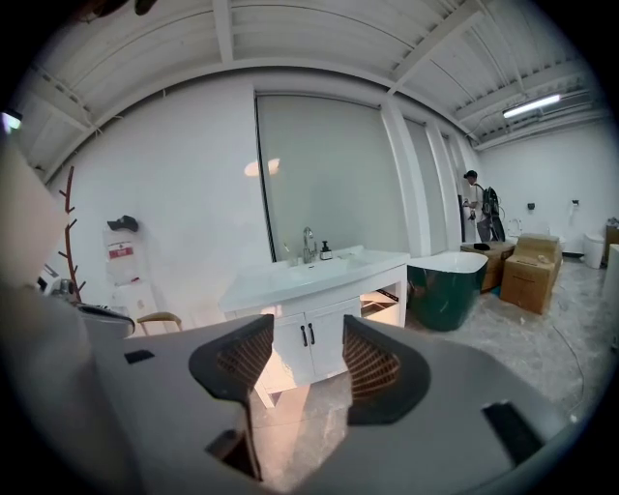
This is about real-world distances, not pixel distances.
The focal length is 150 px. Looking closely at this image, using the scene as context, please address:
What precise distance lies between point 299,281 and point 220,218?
75.8 cm

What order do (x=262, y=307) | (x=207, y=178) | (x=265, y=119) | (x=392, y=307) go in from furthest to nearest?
(x=265, y=119) > (x=207, y=178) > (x=392, y=307) > (x=262, y=307)

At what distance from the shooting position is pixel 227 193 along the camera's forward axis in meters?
0.955

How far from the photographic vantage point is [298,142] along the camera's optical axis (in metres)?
1.250

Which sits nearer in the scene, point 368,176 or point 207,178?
point 207,178

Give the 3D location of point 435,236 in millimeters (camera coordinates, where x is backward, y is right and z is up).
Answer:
(-1764, 1847, 128)

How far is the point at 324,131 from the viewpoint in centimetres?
131.7

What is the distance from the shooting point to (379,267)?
0.725 meters

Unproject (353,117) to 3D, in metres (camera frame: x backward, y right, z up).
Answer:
(-1.412, 0.528, 1.563)

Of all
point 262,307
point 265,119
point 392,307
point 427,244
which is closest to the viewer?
point 262,307

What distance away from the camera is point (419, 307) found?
109.2cm

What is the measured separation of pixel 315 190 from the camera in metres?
1.297

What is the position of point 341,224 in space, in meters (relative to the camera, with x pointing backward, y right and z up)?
(-1.364, 0.301, 0.194)

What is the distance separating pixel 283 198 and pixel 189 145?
949mm

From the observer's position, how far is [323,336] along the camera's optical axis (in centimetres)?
65.4

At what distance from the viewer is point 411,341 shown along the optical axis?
61mm

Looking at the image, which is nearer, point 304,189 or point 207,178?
point 207,178

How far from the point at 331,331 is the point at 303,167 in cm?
130.9

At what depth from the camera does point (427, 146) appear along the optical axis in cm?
176.9

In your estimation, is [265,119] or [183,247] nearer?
[183,247]

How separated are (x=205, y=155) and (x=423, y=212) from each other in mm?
2257

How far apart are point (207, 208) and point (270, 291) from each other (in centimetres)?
81.9

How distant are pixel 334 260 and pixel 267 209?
0.694 meters
